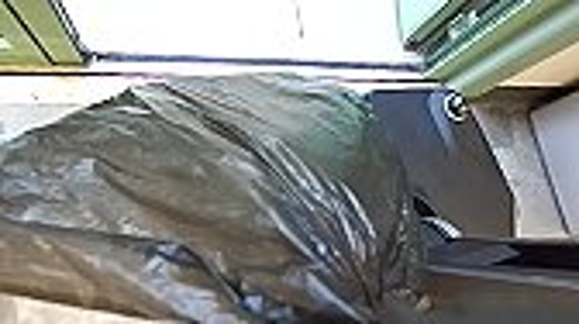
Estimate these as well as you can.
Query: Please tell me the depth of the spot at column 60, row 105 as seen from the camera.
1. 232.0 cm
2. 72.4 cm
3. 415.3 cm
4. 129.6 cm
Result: 2
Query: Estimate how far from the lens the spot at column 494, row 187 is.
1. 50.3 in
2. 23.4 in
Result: 2
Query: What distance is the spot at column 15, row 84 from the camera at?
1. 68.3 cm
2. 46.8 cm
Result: 1
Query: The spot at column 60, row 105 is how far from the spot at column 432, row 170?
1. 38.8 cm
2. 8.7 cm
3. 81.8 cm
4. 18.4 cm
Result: 3
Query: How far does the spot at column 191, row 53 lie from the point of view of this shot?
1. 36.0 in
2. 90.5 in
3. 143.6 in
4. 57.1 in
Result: 1
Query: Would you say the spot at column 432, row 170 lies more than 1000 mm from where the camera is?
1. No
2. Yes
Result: 1
